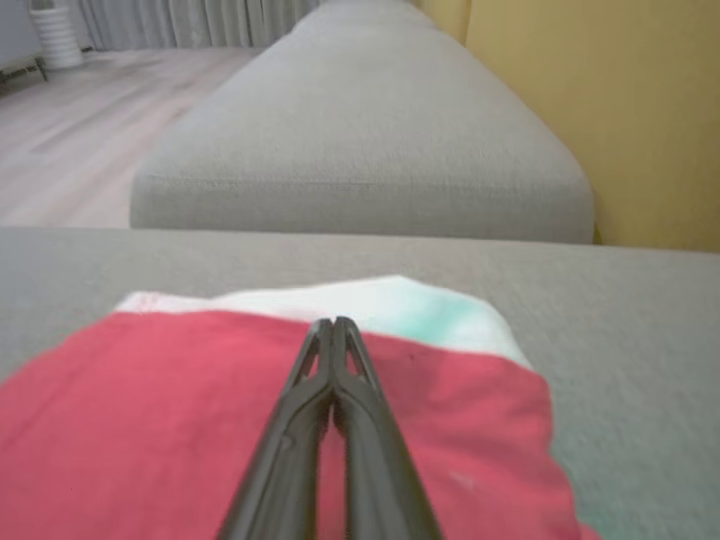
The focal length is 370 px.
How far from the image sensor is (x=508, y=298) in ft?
0.641

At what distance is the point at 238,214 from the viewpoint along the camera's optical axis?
1.345 feet

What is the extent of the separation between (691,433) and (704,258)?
0.564 feet

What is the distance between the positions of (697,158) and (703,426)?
333 mm

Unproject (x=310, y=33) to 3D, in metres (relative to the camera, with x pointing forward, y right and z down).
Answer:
(1.025, -0.133, -0.633)

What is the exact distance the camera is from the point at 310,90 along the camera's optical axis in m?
0.549

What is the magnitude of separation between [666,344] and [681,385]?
2.5 cm

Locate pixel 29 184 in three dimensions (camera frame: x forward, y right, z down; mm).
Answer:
(1103, -1058, -280)

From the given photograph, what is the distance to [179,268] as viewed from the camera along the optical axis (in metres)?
0.206

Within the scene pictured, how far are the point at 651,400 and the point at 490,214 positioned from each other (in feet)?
0.945

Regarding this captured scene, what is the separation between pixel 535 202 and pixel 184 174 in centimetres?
38.6

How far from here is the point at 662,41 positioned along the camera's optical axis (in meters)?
0.407

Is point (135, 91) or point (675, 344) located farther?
point (135, 91)

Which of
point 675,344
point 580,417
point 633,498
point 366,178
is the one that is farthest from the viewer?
point 366,178

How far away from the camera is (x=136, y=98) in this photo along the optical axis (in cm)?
185.0

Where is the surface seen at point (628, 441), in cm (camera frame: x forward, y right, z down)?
(13.1, 9.5, 6.1)

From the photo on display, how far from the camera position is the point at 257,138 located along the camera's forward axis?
437 mm

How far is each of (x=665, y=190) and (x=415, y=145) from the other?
25.7 cm

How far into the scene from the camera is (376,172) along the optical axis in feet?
1.338

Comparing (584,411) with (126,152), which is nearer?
(584,411)

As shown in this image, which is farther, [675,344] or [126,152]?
[126,152]

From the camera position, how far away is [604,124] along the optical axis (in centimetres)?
49.2

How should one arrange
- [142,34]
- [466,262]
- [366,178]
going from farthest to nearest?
1. [142,34]
2. [366,178]
3. [466,262]
